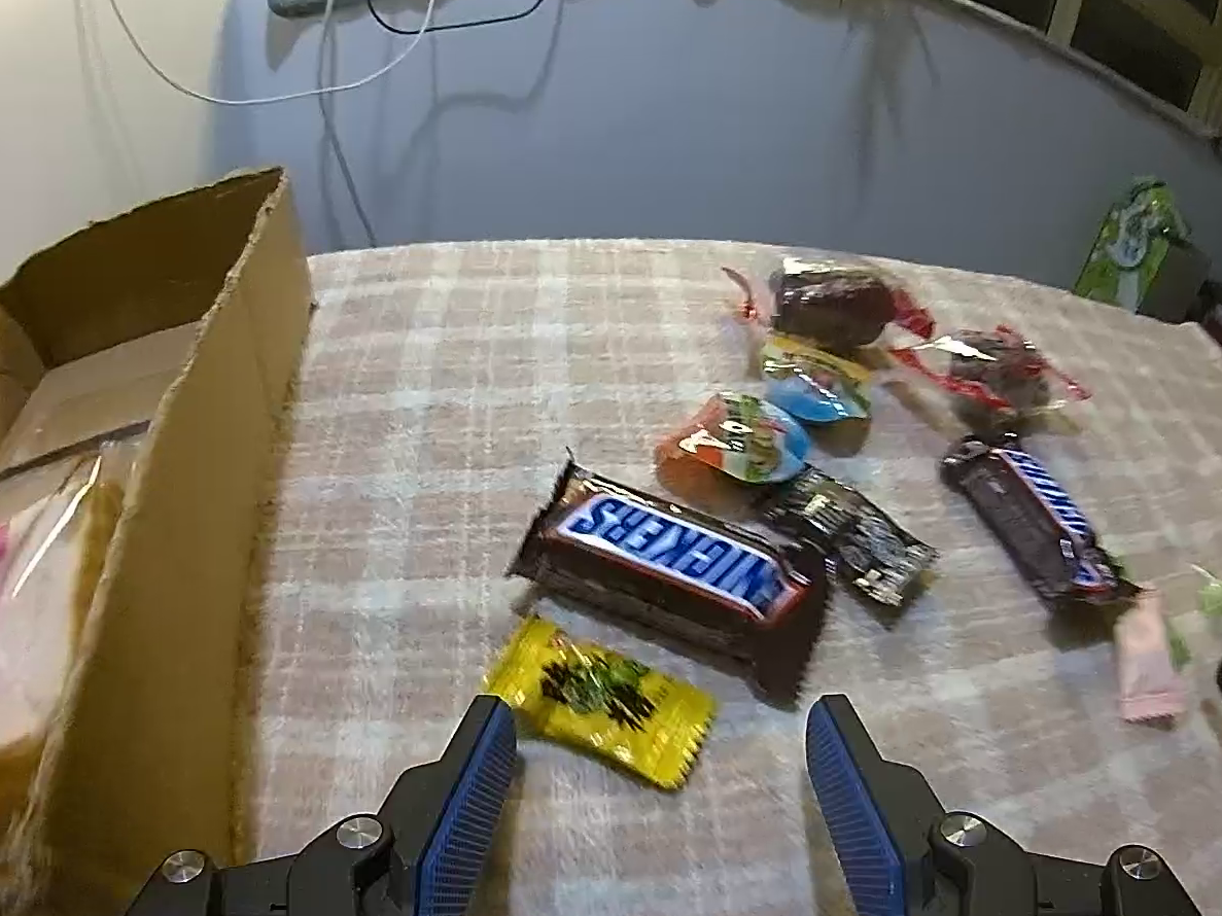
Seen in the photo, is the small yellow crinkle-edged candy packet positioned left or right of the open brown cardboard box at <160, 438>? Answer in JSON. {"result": "right"}
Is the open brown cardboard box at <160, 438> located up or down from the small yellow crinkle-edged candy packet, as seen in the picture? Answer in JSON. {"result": "up"}
